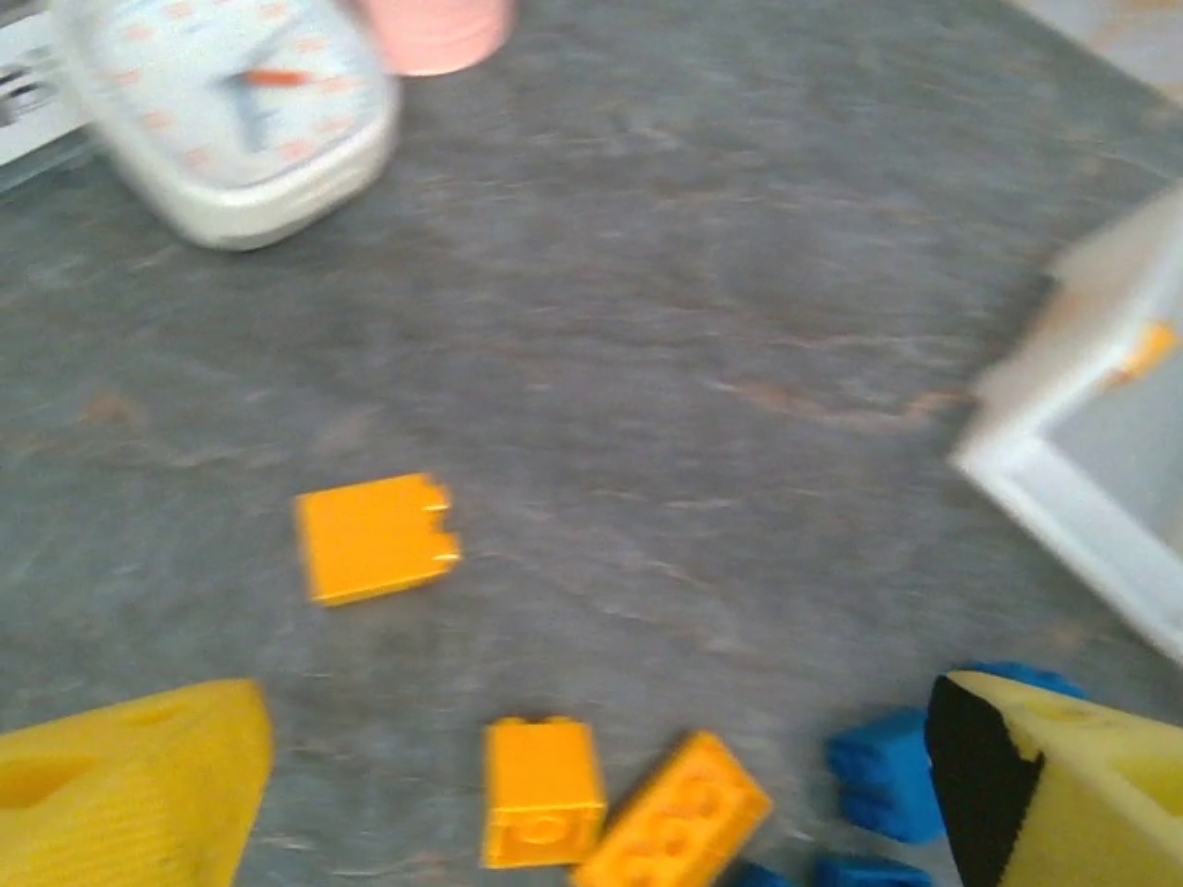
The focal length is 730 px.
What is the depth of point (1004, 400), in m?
0.300
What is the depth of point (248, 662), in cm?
22.8
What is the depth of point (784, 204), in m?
0.333
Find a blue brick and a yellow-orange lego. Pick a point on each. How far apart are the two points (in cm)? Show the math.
Blue brick: at (877, 758), depth ≈ 24.1 cm
Yellow-orange lego: at (548, 802), depth ≈ 21.0 cm
Gap in the image plane ≈ 10.8 cm
Depth gap = 24.1 - 21.0 = 3.1 cm
Distance = sqrt(gap in the image plane^2 + depth gap^2) = sqrt(10.8^2 + 3.1^2) = 11.2 cm
